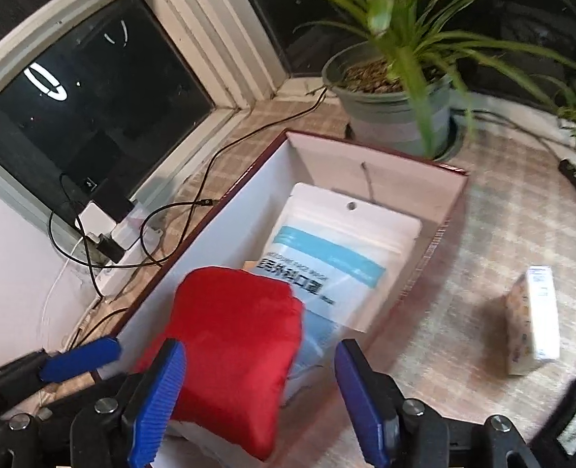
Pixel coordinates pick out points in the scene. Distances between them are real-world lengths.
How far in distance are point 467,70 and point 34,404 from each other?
834 mm

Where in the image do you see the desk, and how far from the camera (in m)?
(512, 235), 0.260 m

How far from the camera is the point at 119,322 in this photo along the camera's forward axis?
0.237 metres

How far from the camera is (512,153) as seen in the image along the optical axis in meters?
0.314

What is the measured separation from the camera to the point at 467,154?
33.9cm

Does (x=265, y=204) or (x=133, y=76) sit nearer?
(x=265, y=204)

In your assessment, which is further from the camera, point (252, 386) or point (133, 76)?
point (133, 76)

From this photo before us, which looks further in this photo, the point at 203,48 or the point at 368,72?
the point at 203,48

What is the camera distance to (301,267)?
249 millimetres

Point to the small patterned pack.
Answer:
(531, 321)

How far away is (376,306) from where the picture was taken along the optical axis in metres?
0.221

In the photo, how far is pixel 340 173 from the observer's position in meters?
0.313

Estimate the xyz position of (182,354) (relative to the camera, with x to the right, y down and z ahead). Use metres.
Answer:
(-0.039, 0.044, 0.105)

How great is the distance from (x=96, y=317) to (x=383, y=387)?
45.2 cm

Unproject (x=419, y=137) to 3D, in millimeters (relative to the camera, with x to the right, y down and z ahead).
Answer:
(144, -106, 309)

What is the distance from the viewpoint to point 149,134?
0.496 metres

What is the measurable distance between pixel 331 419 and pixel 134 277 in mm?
359

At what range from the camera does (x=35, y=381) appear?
133 mm

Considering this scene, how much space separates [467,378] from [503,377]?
0.113 ft
